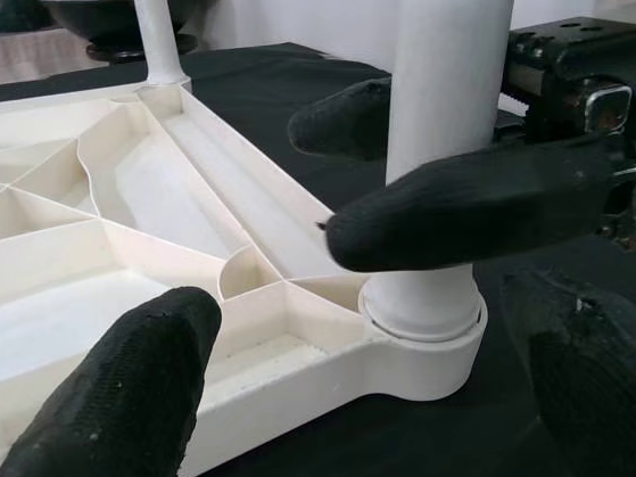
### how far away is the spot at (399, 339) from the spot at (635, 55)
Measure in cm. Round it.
12 cm

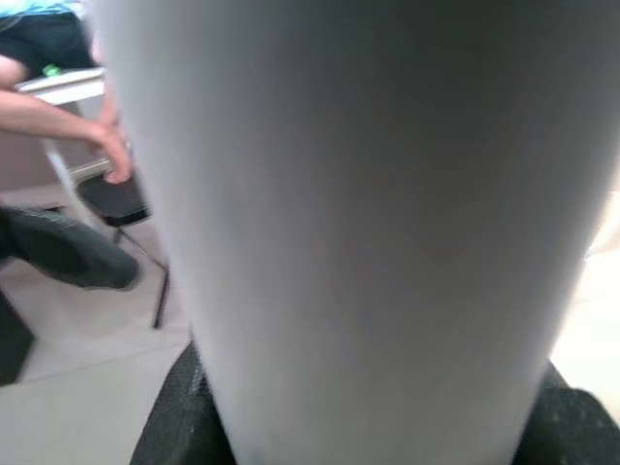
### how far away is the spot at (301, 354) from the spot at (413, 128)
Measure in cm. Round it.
3 cm

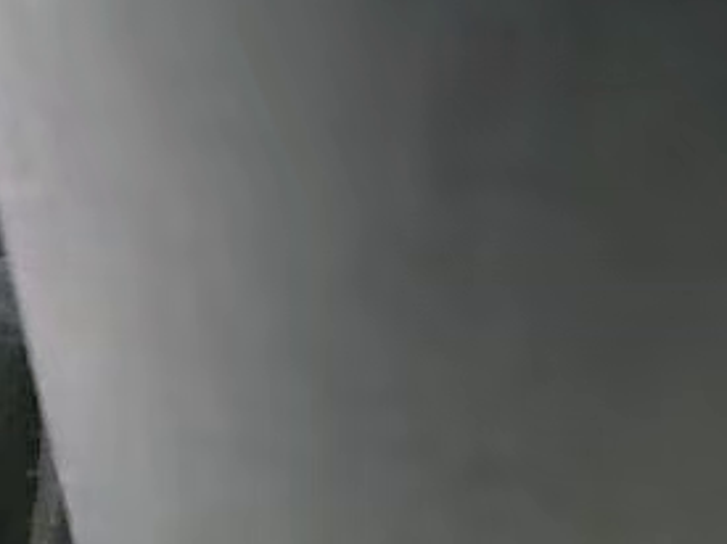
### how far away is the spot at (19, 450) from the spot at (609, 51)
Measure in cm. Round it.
5 cm

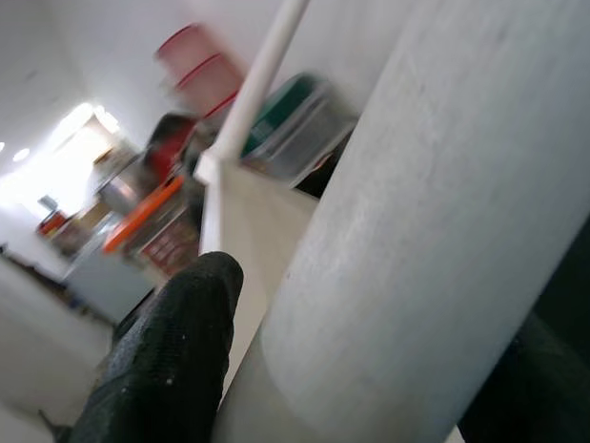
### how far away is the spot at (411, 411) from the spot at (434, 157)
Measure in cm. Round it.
4 cm

